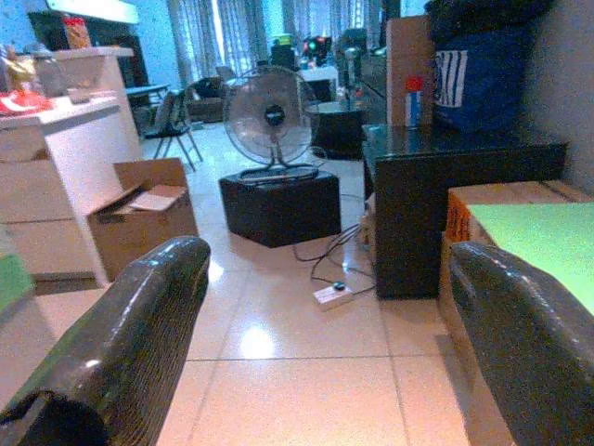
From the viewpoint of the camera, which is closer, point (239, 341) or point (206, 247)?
point (206, 247)

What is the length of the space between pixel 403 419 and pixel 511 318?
0.961 metres

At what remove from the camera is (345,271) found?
1.449 metres

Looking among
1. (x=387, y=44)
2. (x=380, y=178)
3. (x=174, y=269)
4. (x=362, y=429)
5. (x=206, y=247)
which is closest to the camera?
(x=174, y=269)

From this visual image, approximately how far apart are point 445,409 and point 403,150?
2.236 feet

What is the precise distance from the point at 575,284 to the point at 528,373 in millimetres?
533

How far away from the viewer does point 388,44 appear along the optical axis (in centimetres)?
126.4

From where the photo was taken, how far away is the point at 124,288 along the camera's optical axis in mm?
71

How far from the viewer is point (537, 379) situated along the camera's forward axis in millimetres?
68

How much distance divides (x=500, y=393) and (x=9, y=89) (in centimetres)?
168.6

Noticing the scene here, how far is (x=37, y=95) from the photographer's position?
1.288 meters

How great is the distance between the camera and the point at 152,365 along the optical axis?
0.225 feet

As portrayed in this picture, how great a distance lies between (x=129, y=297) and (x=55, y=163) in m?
1.419

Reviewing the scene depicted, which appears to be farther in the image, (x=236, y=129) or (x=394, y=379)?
(x=236, y=129)

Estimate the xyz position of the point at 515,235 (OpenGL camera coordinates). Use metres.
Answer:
(0.353, -0.014, -0.622)

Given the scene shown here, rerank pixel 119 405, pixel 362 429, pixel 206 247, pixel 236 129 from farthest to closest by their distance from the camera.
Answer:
pixel 236 129 → pixel 362 429 → pixel 206 247 → pixel 119 405

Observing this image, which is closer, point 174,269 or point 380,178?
point 174,269

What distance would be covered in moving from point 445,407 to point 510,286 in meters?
0.993

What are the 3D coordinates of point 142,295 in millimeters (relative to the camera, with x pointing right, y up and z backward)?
(-29, -13, -70)

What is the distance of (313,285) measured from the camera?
139.1 cm

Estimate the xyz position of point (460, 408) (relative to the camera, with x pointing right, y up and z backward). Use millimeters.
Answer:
(385, -437, -915)

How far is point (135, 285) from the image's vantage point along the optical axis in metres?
0.072

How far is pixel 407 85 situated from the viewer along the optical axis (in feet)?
4.188
